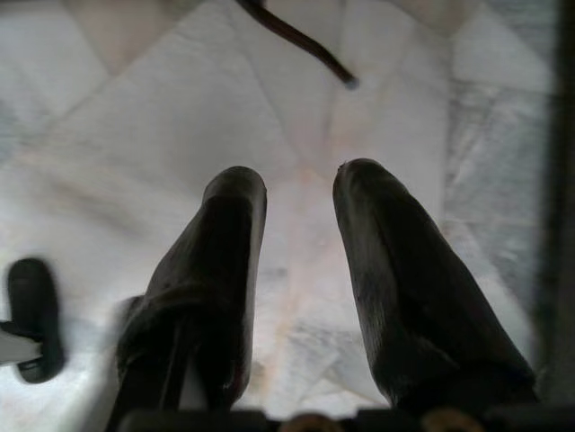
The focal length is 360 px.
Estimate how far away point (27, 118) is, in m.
0.585
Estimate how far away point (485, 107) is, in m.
0.816
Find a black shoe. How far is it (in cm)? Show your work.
Location: (32, 297)
Edges: (27, 258), (42, 381)
Apparent span = sqrt((42 - 27)**2 + (381 - 258)**2) = 124 px
Actual span ~ 20.1 cm
Depth = focal length * actual span / apparent span = 360 * 20.1 / 124 = 58.4 cm
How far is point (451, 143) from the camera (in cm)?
77.5
